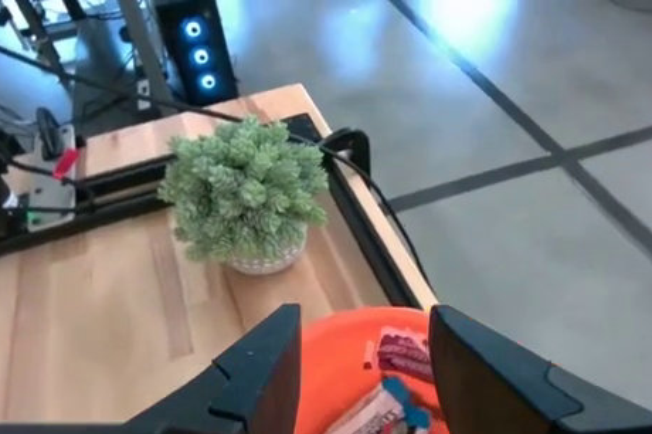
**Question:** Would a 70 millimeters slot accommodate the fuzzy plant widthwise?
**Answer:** nope

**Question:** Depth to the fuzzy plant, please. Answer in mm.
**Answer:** 370

